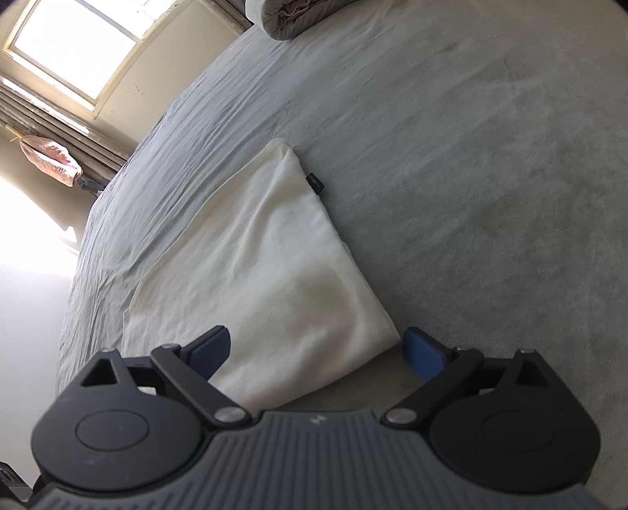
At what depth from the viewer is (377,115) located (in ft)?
0.778

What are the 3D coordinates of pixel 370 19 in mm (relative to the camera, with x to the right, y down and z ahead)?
(86, -382, 339)

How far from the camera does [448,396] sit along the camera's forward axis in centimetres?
6.4

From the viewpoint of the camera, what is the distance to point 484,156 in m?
0.160

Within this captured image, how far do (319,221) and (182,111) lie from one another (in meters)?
0.920

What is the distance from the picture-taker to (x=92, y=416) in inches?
1.74

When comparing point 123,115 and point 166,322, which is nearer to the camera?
point 166,322

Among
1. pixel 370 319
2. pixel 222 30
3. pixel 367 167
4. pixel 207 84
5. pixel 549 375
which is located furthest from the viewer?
pixel 222 30

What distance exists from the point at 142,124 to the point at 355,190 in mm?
2587

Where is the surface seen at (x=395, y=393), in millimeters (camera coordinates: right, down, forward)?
(42, 70, 138)

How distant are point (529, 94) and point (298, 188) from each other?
209 millimetres

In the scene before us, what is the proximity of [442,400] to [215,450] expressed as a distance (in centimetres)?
5.4

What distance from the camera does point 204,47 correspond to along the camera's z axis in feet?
5.598

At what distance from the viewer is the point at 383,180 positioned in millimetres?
204

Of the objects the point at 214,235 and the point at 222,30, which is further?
the point at 222,30

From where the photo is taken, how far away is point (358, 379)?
0.153 m

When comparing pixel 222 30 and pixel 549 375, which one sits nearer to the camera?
pixel 549 375

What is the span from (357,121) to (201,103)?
655mm

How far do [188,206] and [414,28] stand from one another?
1.320 feet

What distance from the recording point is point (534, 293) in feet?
0.377

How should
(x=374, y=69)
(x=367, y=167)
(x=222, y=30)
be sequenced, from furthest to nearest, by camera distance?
(x=222, y=30) → (x=374, y=69) → (x=367, y=167)

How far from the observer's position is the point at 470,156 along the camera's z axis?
167mm

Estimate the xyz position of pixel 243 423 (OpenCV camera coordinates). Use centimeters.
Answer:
(-1.6, 3.6, 5.5)
